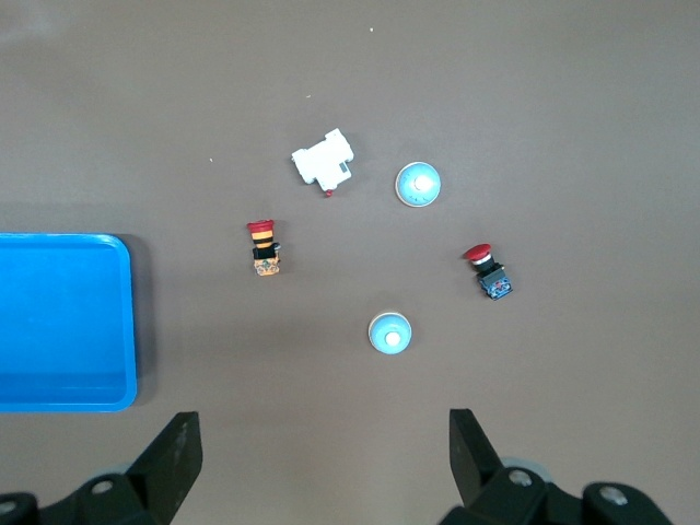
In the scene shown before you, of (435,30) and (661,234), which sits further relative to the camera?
(661,234)

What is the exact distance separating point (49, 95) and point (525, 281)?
0.74 metres

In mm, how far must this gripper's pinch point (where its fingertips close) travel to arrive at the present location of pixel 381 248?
475

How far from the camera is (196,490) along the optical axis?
26.47 inches

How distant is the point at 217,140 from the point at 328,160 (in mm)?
168

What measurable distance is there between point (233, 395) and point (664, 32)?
82.4 cm

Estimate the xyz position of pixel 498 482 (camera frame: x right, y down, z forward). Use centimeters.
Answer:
(3.6, 5.4, 10.4)

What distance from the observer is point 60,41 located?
58.6cm

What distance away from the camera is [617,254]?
634 mm

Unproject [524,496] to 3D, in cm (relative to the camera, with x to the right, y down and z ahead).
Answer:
(4.0, 5.4, 9.7)

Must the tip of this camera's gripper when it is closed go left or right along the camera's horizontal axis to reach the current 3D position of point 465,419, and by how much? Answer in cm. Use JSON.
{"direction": "right", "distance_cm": 4.8}

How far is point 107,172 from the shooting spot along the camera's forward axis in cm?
60.9

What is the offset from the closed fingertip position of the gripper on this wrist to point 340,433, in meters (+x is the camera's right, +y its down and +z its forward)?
(-0.008, 0.207, 0.500)

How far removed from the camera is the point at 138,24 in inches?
23.02

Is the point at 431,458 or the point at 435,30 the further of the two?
the point at 431,458

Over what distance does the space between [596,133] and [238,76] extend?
1.715 feet

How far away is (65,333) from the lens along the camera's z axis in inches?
24.95

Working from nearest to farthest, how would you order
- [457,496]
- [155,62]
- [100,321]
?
[155,62], [100,321], [457,496]

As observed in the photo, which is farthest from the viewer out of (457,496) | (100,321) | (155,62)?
(457,496)

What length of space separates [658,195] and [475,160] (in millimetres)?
282

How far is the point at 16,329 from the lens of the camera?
0.63 metres

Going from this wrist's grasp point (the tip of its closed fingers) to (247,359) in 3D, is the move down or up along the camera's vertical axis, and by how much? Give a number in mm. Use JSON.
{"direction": "down", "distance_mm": 86}

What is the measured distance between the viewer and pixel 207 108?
0.60m

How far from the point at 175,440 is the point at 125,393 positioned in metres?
0.58

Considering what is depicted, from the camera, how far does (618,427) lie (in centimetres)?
66.9

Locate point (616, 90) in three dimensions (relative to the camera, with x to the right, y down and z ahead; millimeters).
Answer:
(381, -251, 605)
